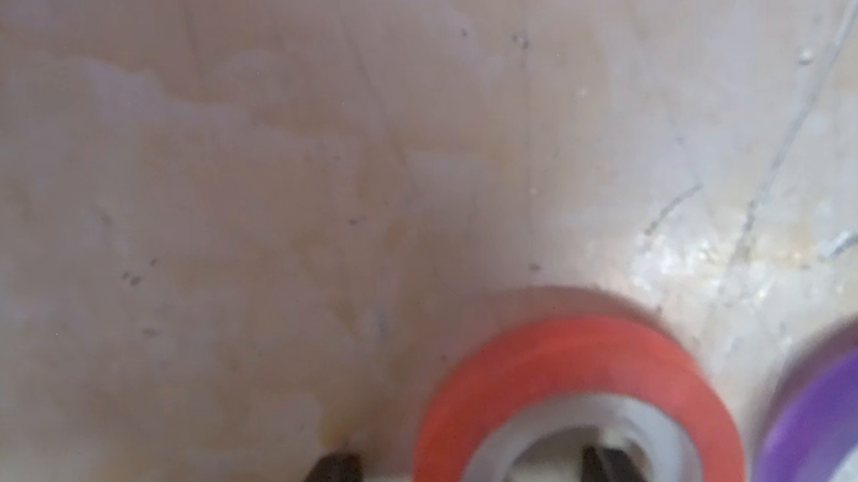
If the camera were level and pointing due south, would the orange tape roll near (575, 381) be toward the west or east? West
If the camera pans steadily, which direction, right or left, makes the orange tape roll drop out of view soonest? Left
